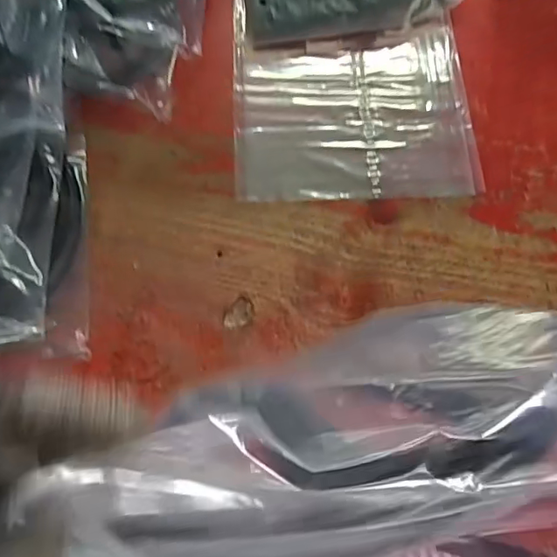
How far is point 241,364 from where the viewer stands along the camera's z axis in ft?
1.61

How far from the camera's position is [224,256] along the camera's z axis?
1.698 feet

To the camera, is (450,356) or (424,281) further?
(424,281)

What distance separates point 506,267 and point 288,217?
0.23 metres

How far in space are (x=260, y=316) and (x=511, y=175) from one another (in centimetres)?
30.7

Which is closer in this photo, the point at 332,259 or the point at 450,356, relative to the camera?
the point at 450,356

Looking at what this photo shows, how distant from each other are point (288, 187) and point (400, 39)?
0.25m

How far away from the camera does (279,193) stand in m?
0.53

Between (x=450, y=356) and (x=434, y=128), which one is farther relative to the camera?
(x=434, y=128)

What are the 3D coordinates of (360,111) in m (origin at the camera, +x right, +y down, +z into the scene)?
(0.092, -0.187, 0.554)

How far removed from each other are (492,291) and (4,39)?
509 millimetres

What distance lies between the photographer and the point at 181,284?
0.51 meters

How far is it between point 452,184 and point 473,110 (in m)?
0.10

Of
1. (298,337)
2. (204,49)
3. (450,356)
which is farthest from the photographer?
(204,49)

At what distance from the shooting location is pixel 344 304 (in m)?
0.50

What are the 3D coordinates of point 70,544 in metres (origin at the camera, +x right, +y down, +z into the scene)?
(-0.052, 0.065, 0.141)

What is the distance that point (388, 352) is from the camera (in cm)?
36.1

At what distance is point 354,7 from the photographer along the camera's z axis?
0.54m

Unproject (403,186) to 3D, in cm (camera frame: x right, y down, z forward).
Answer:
(13.3, -9.8, 53.5)

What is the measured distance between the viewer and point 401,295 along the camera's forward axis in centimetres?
50.7

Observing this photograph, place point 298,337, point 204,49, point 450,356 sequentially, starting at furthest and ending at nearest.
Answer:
point 204,49 > point 298,337 > point 450,356

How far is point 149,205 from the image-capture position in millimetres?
526

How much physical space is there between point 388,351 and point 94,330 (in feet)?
0.90
